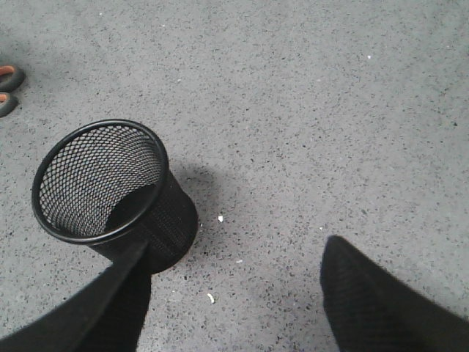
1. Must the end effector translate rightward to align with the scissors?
no
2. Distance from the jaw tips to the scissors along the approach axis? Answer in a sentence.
The axial distance from the jaws to the scissors is 309 mm.
